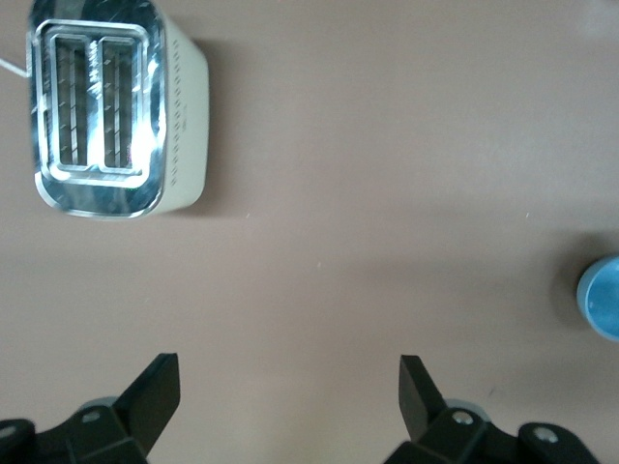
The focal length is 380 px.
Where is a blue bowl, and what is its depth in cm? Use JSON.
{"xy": [598, 285], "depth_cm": 58.3}
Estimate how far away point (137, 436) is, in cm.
11.8
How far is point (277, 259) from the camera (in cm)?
61.0
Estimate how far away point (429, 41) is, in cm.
55.3
